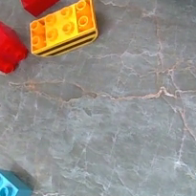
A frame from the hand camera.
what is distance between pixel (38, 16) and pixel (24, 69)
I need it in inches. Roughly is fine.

approximately 2 in

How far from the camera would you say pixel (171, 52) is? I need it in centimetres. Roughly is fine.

approximately 28 cm

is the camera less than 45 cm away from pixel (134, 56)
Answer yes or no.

yes

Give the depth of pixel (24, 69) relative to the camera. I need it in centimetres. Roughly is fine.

approximately 35 cm

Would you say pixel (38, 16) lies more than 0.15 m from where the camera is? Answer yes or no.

yes

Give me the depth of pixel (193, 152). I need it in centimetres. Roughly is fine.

approximately 26 cm

